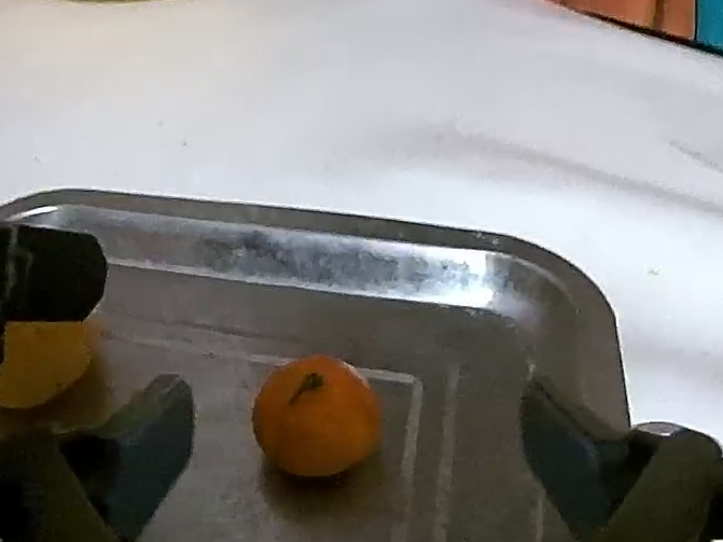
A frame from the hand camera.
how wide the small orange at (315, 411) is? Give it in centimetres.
~3 cm
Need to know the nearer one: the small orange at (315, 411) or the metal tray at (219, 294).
the small orange
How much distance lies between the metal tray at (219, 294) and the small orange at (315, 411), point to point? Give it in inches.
~3 in
